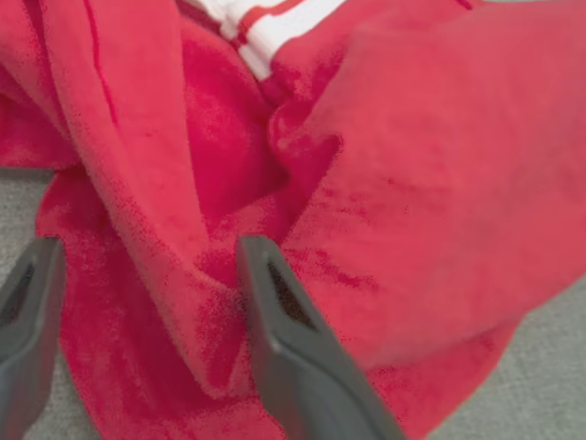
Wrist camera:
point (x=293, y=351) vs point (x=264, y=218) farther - Point (x=264, y=218)
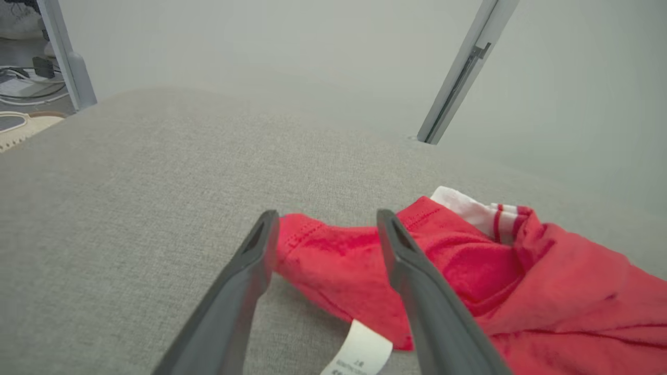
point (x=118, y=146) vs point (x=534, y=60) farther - Point (x=534, y=60)
